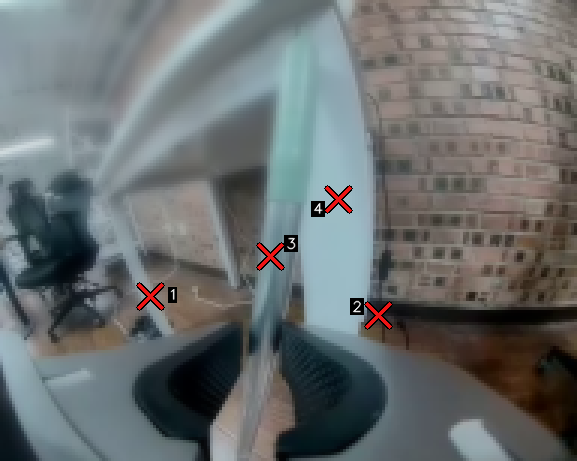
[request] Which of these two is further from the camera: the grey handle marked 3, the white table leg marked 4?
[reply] I'd go with the white table leg.
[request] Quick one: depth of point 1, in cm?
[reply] About 56.9 cm from the camera.
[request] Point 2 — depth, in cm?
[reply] Somewhere near 72.4 cm.
